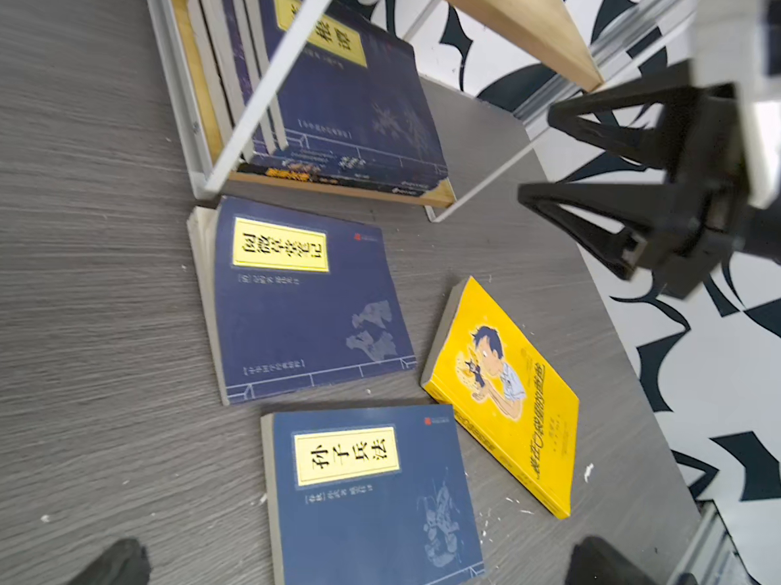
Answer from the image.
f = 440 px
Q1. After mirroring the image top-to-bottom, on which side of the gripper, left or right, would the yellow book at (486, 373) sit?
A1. right

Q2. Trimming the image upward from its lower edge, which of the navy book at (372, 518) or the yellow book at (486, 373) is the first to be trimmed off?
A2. the navy book

